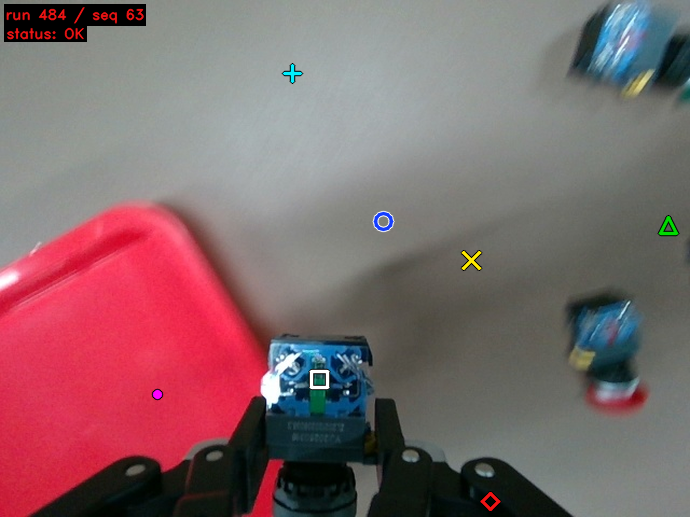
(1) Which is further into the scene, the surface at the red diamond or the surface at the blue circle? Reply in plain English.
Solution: Of the surface at the red diamond and the surface at the blue circle, the one sitting further away is the surface at the blue circle.
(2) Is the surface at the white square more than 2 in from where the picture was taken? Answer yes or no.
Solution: Yes
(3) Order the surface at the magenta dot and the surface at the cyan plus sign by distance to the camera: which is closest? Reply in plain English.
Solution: In this photo, of the surface at the magenta dot and the surface at the cyan plus sign, the one closer to the camera is the surface at the cyan plus sign.
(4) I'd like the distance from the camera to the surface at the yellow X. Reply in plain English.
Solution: Seen from the camera, the surface at the yellow X lies at a depth of 11.6 in.
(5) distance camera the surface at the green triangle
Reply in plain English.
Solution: The distance between the lens and the surface at the green triangle is 11.3 in.
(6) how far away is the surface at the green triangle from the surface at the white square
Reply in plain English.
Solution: The surface at the white square and the surface at the green triangle are 11.1 in apart.
